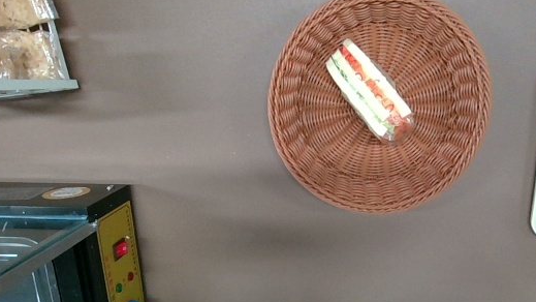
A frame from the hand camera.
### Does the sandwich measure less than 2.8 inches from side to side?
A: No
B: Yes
B

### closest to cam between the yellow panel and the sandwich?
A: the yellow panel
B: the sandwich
B

